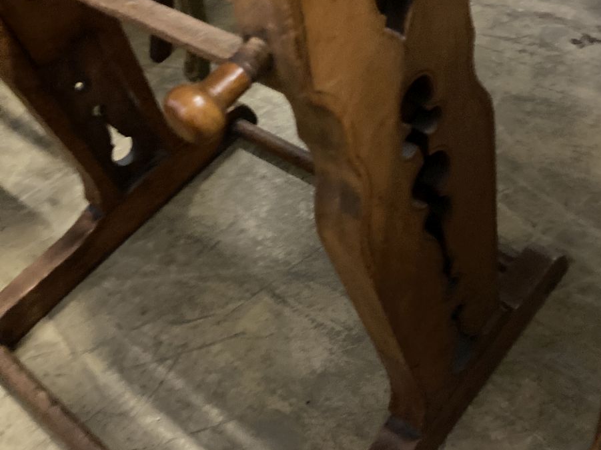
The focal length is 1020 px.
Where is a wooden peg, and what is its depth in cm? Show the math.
Location: (215, 95)
Edges: (175, 131), (267, 47)
Size in pixels = sqrt((267 - 175)^2 + (131 - 47)^2) = 125 px
Real size: about 10.3 cm
Depth = focal length * real size / size in pixels = 1020 * 10.3 / 125 = 84.0 cm
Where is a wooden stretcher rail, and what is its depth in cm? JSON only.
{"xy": [129, 6], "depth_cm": 113.4}
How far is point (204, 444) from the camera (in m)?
1.577
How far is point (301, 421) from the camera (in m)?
1.577
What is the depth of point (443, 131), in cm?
114.8
